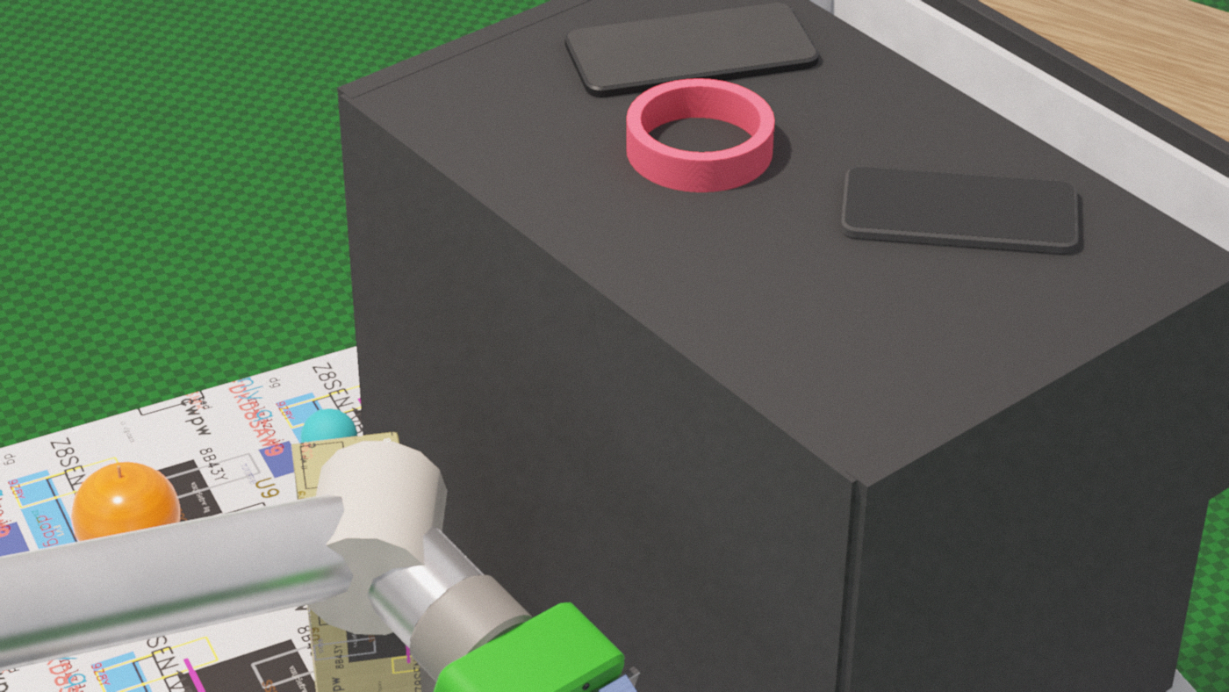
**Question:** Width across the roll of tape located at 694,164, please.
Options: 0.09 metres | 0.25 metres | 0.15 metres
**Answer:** 0.09 metres

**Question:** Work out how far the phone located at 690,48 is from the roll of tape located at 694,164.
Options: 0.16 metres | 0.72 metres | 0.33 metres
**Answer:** 0.16 metres

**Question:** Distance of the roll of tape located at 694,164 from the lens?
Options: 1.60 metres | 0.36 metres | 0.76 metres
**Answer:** 1.60 metres

